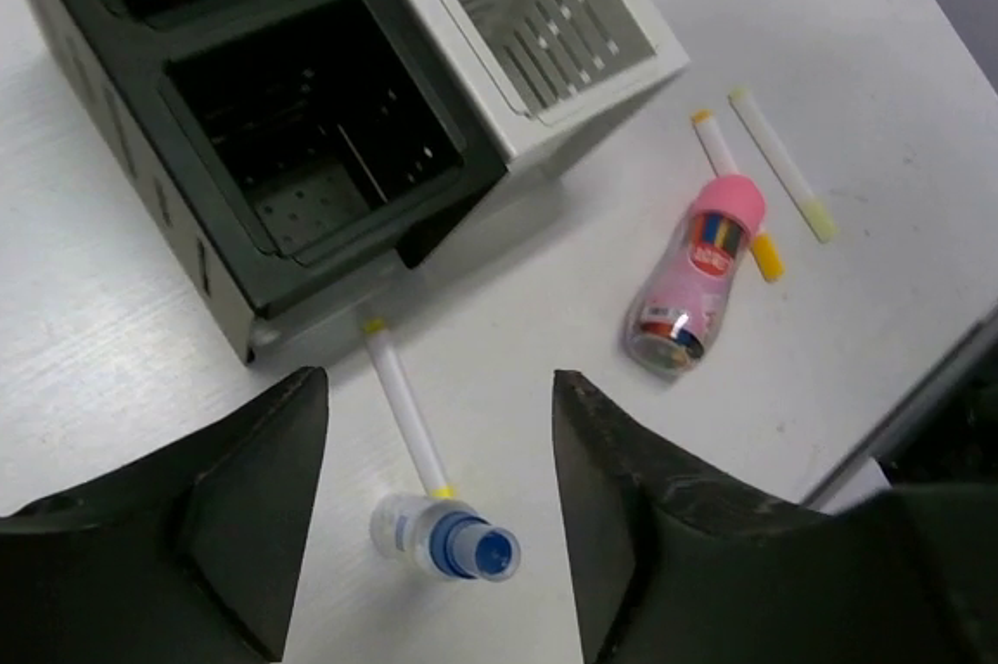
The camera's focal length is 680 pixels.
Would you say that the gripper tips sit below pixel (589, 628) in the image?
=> No.
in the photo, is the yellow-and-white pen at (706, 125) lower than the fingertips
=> No.
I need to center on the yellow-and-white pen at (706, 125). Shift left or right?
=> I'm going with right.
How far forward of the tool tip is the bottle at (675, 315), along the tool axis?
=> The bottle at (675, 315) is 15 centimetres ahead.
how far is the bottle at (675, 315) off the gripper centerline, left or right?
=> 12 centimetres right.
